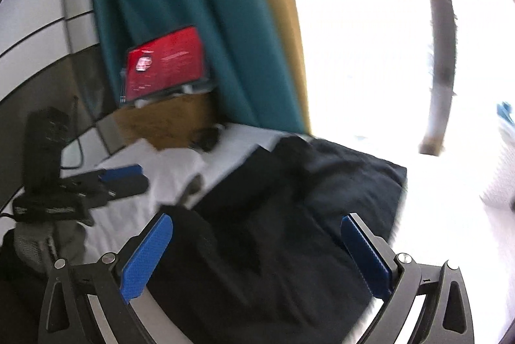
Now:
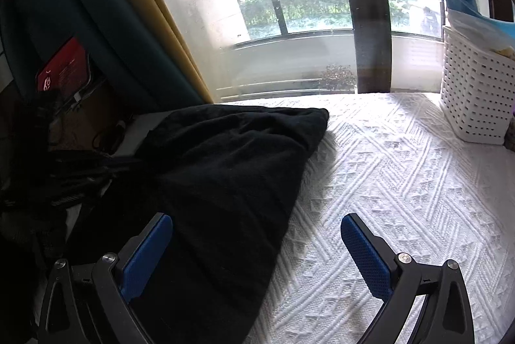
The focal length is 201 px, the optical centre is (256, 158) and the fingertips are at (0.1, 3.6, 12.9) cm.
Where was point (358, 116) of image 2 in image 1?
[423, 175]
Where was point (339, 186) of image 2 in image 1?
[405, 228]
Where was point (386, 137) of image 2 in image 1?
[440, 195]
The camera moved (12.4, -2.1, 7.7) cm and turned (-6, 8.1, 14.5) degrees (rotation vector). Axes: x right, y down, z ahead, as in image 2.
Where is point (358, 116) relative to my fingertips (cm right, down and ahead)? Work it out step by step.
In image 1: (423, 175)
Lens distortion: too large to triangulate
Depth by eye ≈ 22.9 cm
Right of the camera ≈ 13.1 cm
Down from the camera ≈ -5.4 cm
From the fingertips = (right, down, depth) - fingertips = (13.1, -5.4, 22.9) - (0.1, 3.6, 12.9) = (13.0, -9.0, 10.0) cm
Between the fingers? no
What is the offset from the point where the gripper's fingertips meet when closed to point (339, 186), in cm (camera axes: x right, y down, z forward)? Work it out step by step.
In image 1: (405, 228)
Lens distortion: too large to triangulate
Depth by eye ≈ 17.4 cm
Right of the camera ≈ 7.8 cm
Down from the camera ≈ 2.6 cm
From the fingertips = (right, down, depth) - fingertips = (7.8, 2.6, 17.4) - (0.1, 3.6, 12.9) = (7.7, -1.0, 4.5) cm
Between the fingers? no
